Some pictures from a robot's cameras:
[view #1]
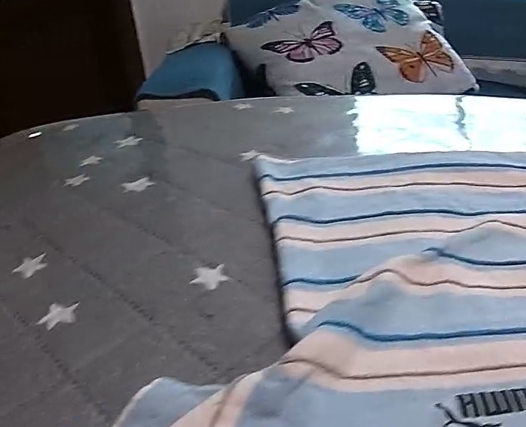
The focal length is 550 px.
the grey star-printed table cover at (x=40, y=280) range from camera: 33.2 cm
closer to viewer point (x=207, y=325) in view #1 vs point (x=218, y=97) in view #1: Point (x=207, y=325) in view #1
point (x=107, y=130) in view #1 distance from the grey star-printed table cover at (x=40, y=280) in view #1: 30.2 cm
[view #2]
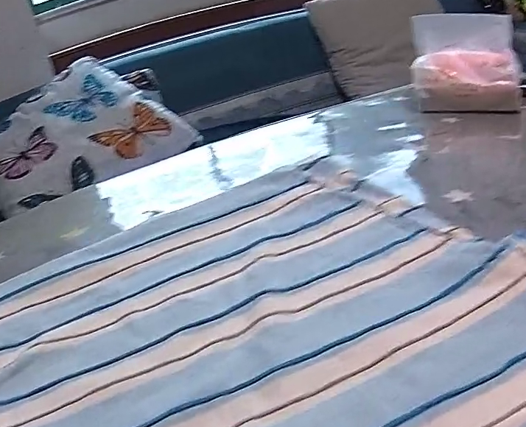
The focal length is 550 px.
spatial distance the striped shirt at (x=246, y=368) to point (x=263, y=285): 7.6 cm
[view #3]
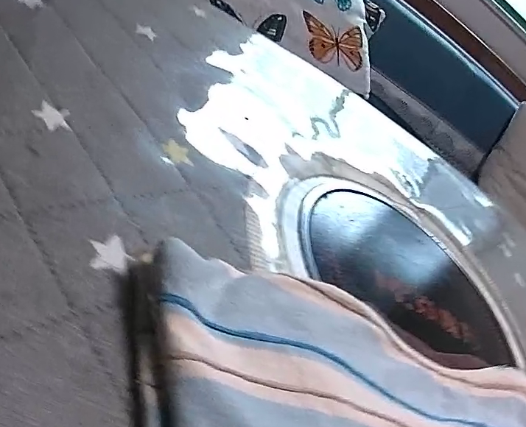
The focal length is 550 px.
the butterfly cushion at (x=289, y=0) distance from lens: 153.5 cm
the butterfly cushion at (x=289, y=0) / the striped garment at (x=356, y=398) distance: 147.1 cm
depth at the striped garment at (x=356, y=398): 24.7 cm
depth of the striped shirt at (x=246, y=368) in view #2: 26.1 cm
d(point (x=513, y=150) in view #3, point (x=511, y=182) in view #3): 12.7 cm
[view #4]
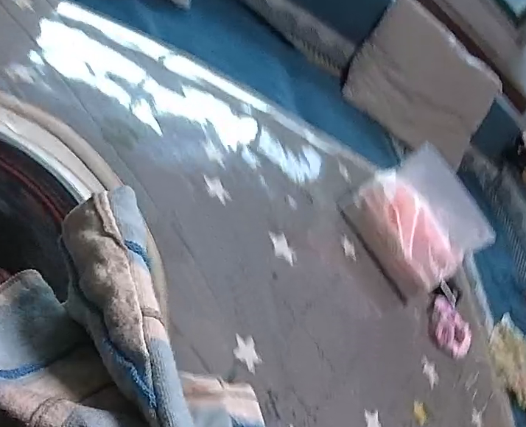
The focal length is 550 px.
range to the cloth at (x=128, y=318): 15.4 cm
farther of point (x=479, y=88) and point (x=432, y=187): Point (x=479, y=88)
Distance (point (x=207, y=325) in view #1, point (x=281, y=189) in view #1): 14.5 cm
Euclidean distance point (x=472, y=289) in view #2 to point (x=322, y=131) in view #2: 35.9 cm
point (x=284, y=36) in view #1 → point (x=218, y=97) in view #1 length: 44.5 cm
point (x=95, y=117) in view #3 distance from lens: 31.4 cm
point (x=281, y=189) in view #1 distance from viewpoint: 39.6 cm
